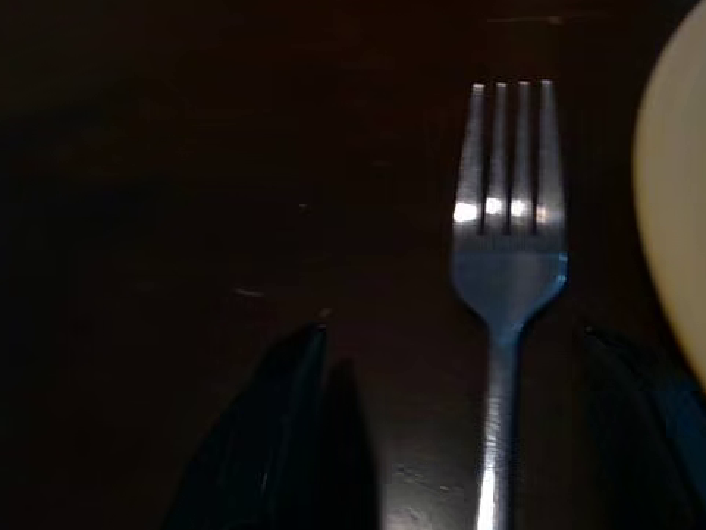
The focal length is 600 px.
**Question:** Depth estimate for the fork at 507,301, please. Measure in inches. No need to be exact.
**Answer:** Approximately 4 inches.

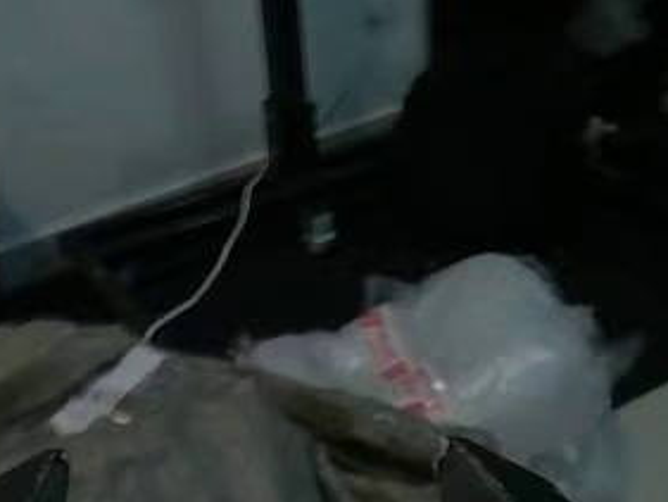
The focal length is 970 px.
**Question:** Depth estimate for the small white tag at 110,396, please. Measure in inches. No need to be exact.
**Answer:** Approximately 29 inches.

